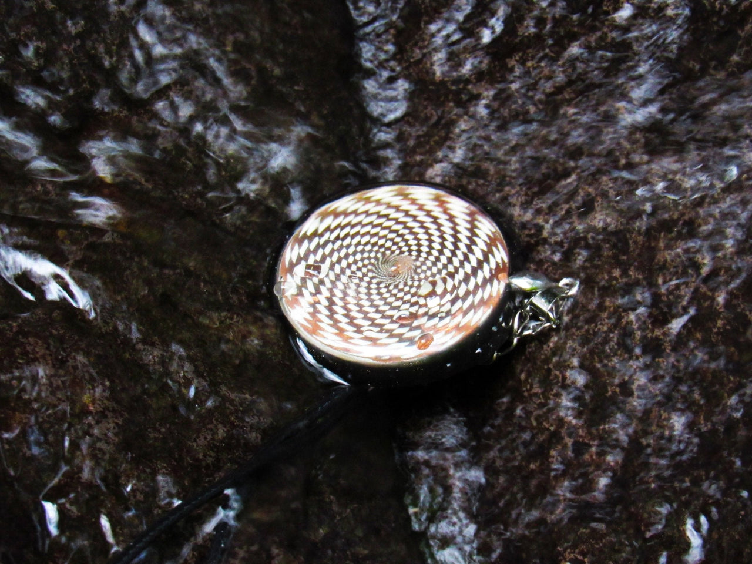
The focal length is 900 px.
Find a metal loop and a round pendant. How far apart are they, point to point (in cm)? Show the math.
Metal loop: pixel (536, 306), depth ≈ 12.0 cm
Round pendant: pixel (395, 285), depth ≈ 11.8 cm
Gap across the image ≈ 1.9 cm
Depth gap = 12.0 − 11.8 = 0.2 cm
Total distance = √(gap across the image² + depth gap²) = √(1.9² + 0.2²) = 1.9 cm
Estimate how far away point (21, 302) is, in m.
0.116
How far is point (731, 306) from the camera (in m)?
0.118
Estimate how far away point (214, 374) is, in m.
0.121
